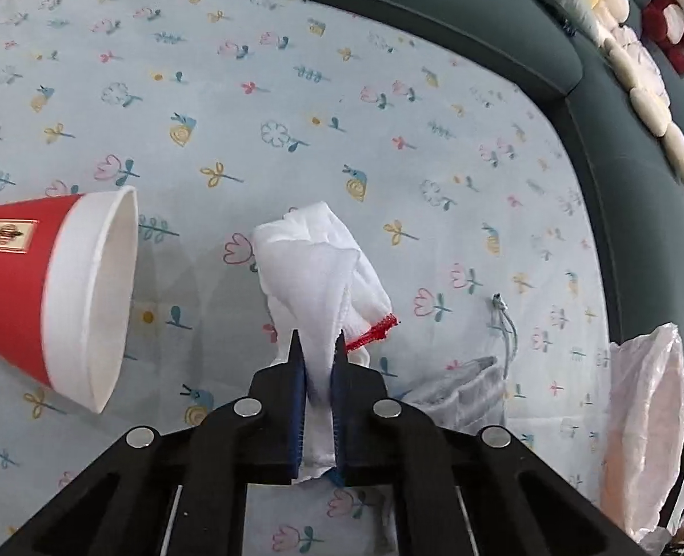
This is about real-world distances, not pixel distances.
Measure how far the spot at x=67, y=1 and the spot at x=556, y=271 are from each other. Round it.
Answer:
The distance is about 0.44 meters.
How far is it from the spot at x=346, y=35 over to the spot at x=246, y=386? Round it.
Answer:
~0.25 meters
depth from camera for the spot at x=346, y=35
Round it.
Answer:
Looks like 0.22 meters.
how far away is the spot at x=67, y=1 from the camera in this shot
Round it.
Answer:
I'd estimate 0.14 meters.
